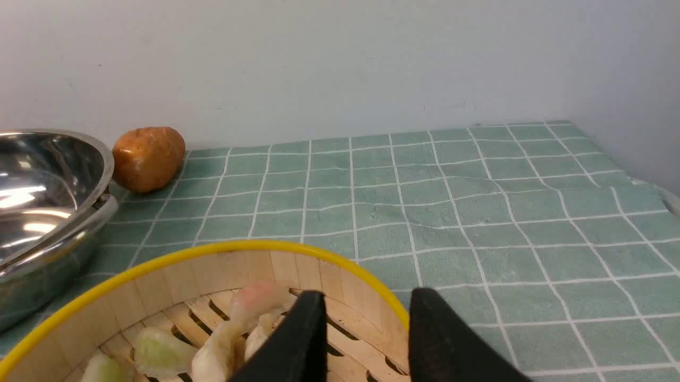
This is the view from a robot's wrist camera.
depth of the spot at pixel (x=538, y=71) 562mm or so.
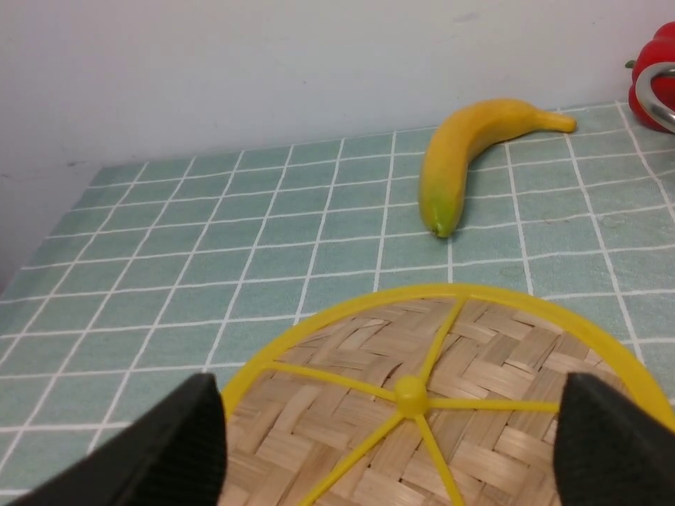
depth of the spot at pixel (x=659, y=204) 383mm or so.
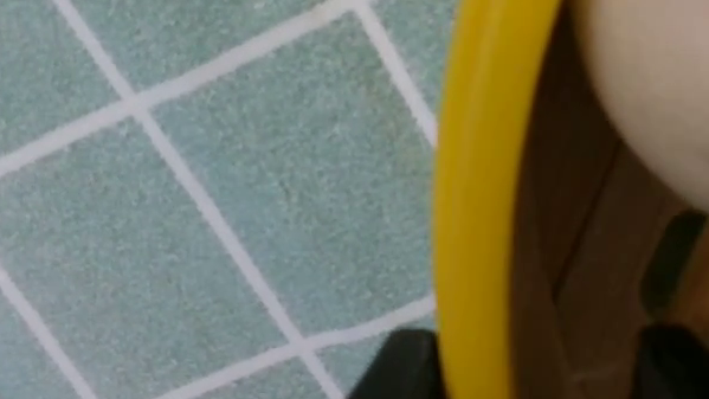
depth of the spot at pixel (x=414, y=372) 104mm or so.
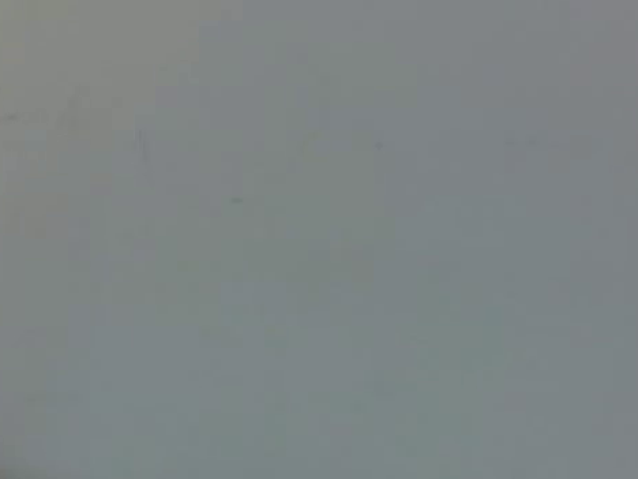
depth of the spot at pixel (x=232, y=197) 572mm or so.
